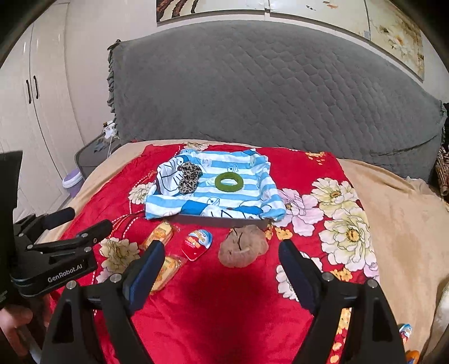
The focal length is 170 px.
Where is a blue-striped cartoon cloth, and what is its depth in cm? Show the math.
Position in the image: (219, 196)
Edges: (154, 183), (276, 185)
Span in pixels = √((276 − 154)² + (185 − 183)²) = 122 px
Actual span ≈ 32.1 cm
Distance from the camera = focal length × actual span / span in pixels = 170 × 32.1 / 122 = 44.7 cm
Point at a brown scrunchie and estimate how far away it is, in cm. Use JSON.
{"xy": [243, 246], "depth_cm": 30.9}
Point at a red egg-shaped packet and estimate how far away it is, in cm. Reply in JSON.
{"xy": [197, 241], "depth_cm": 32.9}
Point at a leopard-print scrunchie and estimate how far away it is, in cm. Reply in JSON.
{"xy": [189, 177], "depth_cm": 48.7}
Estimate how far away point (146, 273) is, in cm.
8.2
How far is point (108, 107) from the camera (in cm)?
102.0
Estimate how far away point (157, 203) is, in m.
0.38
